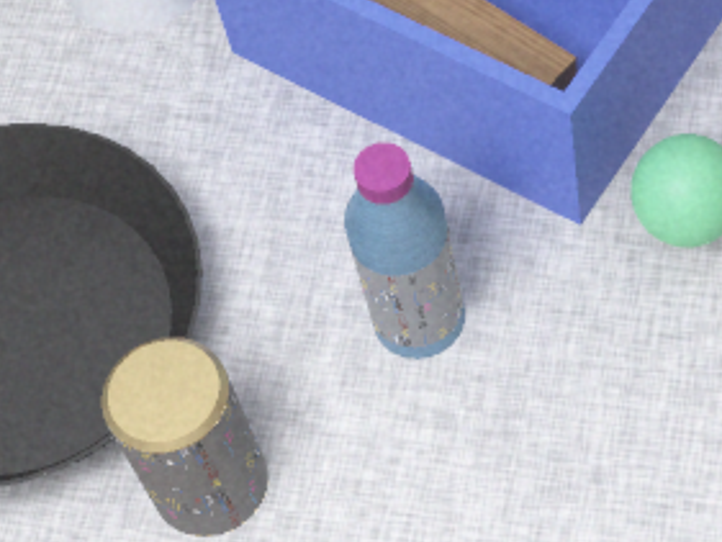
Does pixel (404, 242) or pixel (373, 114) sit farther from the camera?
A) pixel (404, 242)
B) pixel (373, 114)
B
Q: distance between pixel (345, 306) and pixel (373, 114)?
A) 130mm
B) 54mm
C) 84mm
A
Report the point-to-point distance between pixel (635, 450) and pixel (404, 242).
A) 427mm
B) 122mm
C) 281mm
D) 185mm
D
Tell me if pixel (635, 450) is beyond 2000mm from the camera.
A) Yes
B) No
B
What distance is pixel (553, 111) from the camera at?
A) 1129mm
B) 1664mm
A
Under 1900mm from the camera, pixel (206, 448)?
A) No
B) Yes
B
Estimate how far from the lens pixel (181, 324) is.
A) 2318mm
B) 1200mm
B
